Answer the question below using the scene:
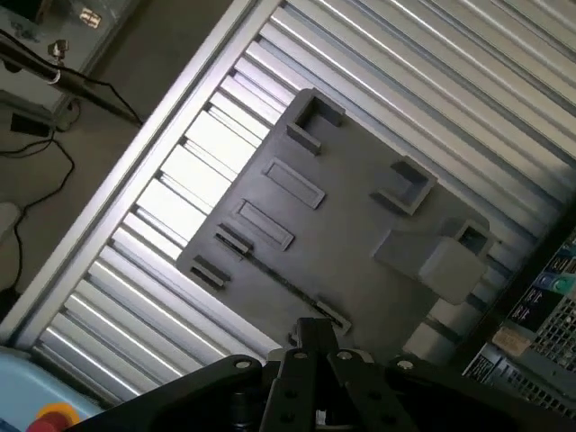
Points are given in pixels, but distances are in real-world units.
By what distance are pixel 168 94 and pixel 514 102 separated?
0.326m

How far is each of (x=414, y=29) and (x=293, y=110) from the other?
5.46 inches

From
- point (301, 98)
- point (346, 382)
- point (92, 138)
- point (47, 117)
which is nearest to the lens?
point (346, 382)

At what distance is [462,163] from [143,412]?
334 millimetres

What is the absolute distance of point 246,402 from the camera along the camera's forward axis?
95 millimetres

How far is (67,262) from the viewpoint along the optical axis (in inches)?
13.44

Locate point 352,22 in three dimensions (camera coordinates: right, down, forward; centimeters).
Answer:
(6.2, -18.7, 33.4)

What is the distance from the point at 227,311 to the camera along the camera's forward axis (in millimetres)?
334

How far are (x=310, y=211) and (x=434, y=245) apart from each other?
14.3 cm

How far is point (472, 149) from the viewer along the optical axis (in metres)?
0.330

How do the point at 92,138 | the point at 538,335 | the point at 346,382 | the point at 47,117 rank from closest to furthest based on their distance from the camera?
the point at 346,382 → the point at 538,335 → the point at 47,117 → the point at 92,138

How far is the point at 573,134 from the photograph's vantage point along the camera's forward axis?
328 millimetres

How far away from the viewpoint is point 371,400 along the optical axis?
0.265ft

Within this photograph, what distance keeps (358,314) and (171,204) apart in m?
0.204

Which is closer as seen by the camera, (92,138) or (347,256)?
(347,256)

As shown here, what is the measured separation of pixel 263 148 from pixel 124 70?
1.053 meters

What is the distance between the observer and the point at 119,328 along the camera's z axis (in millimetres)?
340

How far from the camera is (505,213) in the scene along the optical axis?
329mm

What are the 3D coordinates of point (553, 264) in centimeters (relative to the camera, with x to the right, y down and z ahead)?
(23.2, 3.9, 30.6)

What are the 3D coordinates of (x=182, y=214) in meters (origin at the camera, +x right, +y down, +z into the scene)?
(-0.100, -0.005, 0.336)

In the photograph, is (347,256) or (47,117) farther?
(47,117)

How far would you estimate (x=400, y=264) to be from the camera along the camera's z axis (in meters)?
0.235

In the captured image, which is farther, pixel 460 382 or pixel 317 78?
pixel 317 78
